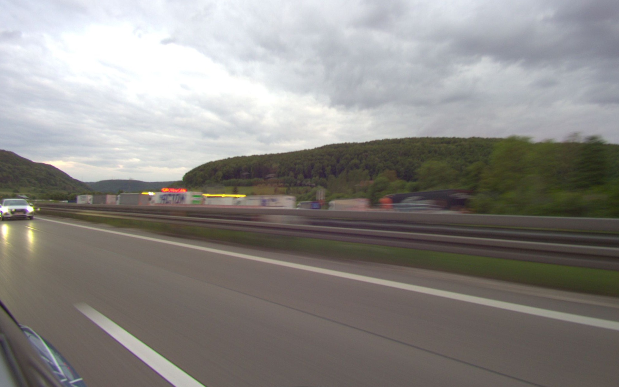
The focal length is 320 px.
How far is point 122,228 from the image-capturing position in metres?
16.6

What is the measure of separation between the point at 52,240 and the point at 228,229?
6.70m

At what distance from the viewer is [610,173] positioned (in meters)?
72.2

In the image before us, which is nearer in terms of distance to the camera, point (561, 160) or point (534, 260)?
point (534, 260)

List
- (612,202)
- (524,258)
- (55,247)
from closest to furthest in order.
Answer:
(524,258) < (55,247) < (612,202)

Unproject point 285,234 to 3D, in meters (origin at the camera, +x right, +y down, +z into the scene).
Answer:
(-0.51, 1.12, 8.78)

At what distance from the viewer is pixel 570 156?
7766 cm

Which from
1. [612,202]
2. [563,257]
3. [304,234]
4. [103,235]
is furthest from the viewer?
[612,202]

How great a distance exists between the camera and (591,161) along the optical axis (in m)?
74.9

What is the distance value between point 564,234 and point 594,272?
7.03 feet

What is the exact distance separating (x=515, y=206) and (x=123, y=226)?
7776 centimetres

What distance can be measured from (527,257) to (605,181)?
9206 centimetres

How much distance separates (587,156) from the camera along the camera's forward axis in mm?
73759

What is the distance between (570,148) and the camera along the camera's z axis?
76.9 meters

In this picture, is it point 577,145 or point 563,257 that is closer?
point 563,257

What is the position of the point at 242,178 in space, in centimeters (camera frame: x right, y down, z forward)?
(-1020, -221, 5314)

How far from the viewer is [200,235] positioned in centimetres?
1291

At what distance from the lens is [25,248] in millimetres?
9759

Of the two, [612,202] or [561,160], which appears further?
[561,160]

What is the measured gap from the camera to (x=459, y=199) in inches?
1503

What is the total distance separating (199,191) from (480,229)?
59646 mm

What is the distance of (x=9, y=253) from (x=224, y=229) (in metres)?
5.85

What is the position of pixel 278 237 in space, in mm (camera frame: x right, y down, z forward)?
(-883, 1463, 10821)
